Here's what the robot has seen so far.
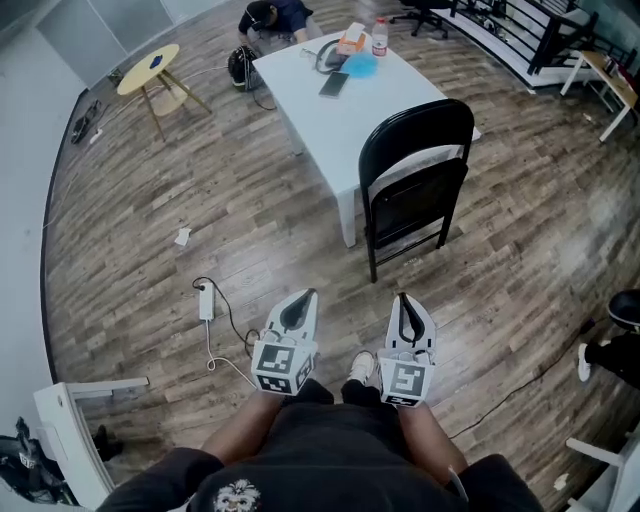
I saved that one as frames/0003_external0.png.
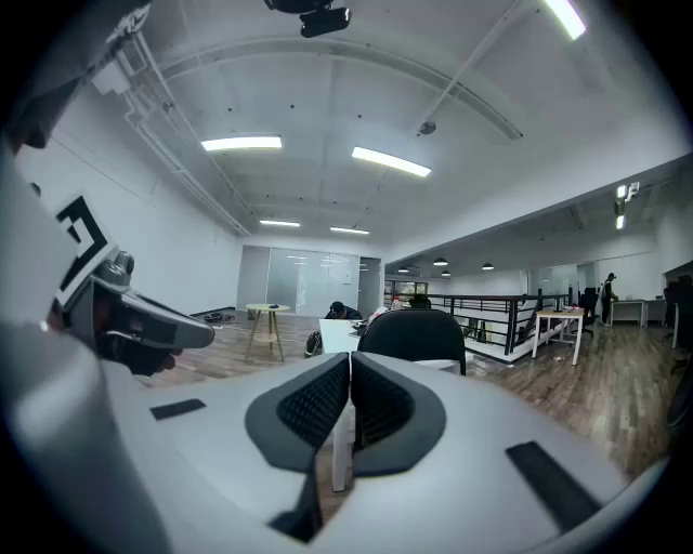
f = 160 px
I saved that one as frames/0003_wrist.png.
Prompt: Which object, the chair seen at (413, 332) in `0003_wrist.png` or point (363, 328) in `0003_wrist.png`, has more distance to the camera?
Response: Point (363, 328) in `0003_wrist.png`.

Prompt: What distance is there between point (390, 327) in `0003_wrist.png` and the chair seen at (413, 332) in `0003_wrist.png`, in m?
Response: 0.095 metres.

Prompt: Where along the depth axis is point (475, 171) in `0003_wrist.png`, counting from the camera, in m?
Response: 2.454 metres.

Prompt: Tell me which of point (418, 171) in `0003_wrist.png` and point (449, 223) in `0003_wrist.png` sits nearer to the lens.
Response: Point (418, 171) in `0003_wrist.png`.

